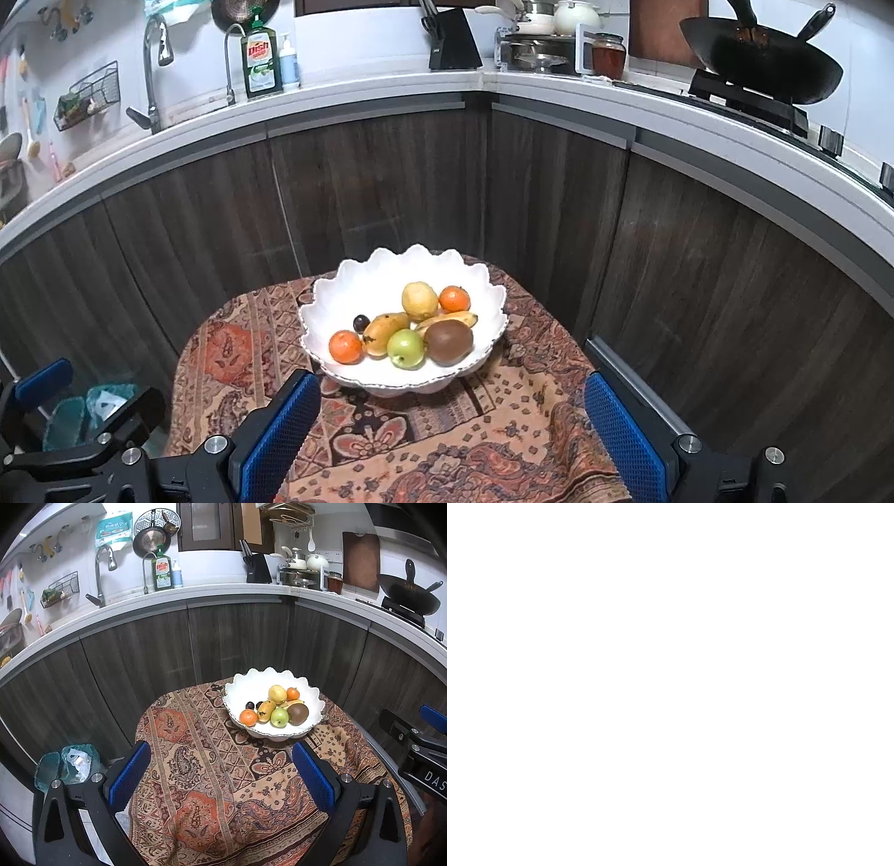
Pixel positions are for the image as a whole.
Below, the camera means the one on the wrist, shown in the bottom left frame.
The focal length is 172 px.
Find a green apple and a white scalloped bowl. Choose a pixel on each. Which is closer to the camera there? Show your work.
Green apple: pixel (279, 717), depth ≈ 41.7 cm
White scalloped bowl: pixel (313, 695), depth ≈ 46.3 cm
Compare the depths: 41.7 < 46.3
Answer: green apple
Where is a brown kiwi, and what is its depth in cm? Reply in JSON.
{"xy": [298, 714], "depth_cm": 41.5}
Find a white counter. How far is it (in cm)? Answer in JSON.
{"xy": [223, 592], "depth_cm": 51.8}
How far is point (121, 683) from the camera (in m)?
0.58
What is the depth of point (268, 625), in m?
0.67
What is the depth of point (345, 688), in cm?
49.4
